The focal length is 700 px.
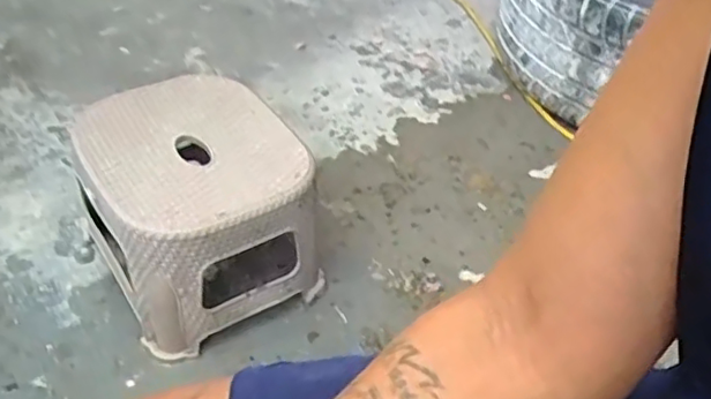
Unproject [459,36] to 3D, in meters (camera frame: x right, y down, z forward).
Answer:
(0.211, -0.330, 1.412)

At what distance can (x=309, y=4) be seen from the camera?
1516mm

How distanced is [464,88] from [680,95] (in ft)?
3.460

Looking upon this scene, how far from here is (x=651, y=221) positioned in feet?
0.842

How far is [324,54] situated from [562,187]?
108.2 cm

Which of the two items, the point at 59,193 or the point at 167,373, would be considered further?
the point at 59,193

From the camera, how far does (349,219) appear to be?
3.220ft

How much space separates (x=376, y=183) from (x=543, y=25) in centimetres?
40.6

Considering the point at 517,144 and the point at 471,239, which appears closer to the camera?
the point at 471,239

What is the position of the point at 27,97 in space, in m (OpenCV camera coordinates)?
(-0.516, -0.160, 1.098)

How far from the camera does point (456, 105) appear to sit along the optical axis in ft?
4.094

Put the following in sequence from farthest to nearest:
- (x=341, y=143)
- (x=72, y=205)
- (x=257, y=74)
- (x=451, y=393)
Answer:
1. (x=257, y=74)
2. (x=341, y=143)
3. (x=72, y=205)
4. (x=451, y=393)

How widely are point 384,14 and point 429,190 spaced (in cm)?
58.9

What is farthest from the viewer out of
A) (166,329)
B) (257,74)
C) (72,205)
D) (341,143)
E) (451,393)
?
(257,74)

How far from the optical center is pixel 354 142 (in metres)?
1.120

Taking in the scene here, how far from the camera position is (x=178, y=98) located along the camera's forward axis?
2.643 ft

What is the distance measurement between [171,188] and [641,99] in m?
0.543

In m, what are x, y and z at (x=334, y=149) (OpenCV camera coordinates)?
(-0.033, -0.078, 1.089)

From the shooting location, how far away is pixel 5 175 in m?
0.958

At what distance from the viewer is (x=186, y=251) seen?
68.9cm

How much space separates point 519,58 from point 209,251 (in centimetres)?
74.2

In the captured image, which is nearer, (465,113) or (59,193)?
(59,193)

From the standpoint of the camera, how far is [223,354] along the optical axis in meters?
0.786
